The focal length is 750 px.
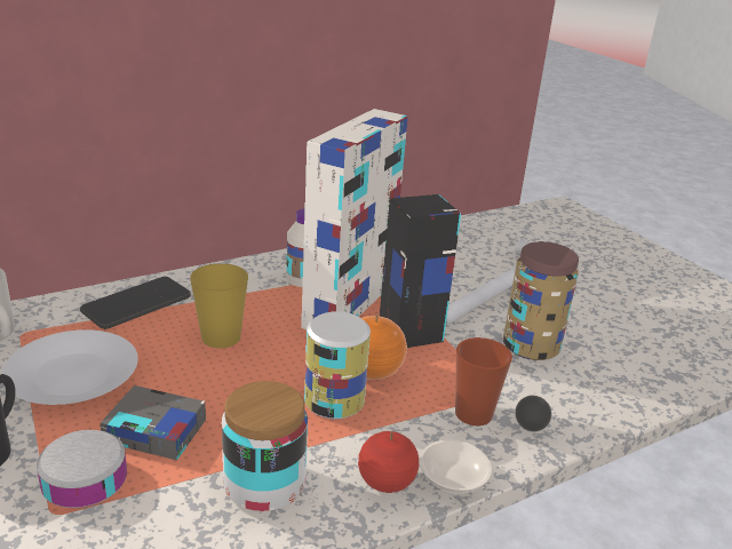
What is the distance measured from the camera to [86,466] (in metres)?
0.754

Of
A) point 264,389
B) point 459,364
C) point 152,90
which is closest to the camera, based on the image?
point 264,389

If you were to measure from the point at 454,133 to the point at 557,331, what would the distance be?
650mm

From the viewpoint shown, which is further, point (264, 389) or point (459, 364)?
point (459, 364)

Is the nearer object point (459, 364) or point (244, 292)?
point (459, 364)

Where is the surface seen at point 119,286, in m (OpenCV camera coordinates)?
(-0.373, 0.018, 1.138)

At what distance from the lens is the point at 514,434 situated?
2.943ft

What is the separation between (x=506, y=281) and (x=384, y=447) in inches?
19.31

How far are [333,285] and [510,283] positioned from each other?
1.089 feet

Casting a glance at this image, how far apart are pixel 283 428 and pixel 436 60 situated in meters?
0.940

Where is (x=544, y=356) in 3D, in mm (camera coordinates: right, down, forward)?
(245, 112, 1029)

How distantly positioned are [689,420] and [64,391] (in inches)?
30.66

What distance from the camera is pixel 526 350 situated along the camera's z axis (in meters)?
1.027

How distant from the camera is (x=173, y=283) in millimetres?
1141

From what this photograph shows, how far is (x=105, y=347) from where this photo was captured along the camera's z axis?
3.209 ft

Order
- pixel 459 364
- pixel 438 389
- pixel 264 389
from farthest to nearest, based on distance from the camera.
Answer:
1. pixel 438 389
2. pixel 459 364
3. pixel 264 389

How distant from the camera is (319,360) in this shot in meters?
0.860

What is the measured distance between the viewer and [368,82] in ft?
4.558

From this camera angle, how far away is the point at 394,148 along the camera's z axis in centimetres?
105.2

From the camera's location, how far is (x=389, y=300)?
3.404ft

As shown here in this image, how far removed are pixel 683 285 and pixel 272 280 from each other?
0.685m

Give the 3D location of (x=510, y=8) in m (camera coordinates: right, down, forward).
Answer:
(0.284, -0.522, 1.478)
